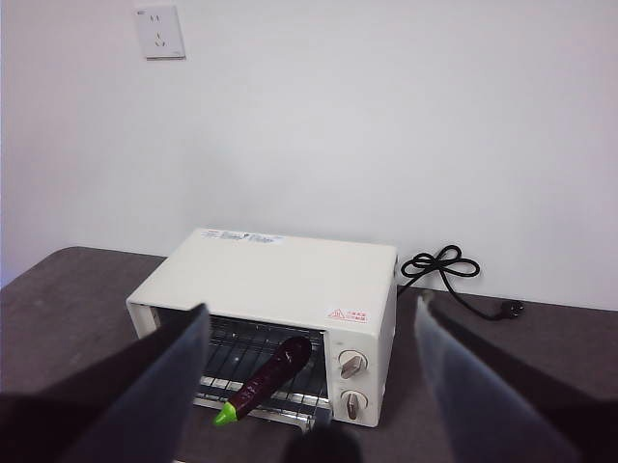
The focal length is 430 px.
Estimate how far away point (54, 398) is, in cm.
6.7
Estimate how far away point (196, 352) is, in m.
0.114
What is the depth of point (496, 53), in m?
0.686
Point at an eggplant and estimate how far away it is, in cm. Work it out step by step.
Pixel: (262, 378)
Opposite edges: (227, 423), (308, 339)
Apparent span = sqrt((308 - 227)^2 + (423 - 339)^2) = 117 px
Physical span: about 15.5 cm
Depth = focal length * physical span / apparent span = 430 * 15.5 / 117 = 57.0 cm
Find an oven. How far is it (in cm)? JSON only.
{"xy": [275, 281], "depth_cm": 63.3}
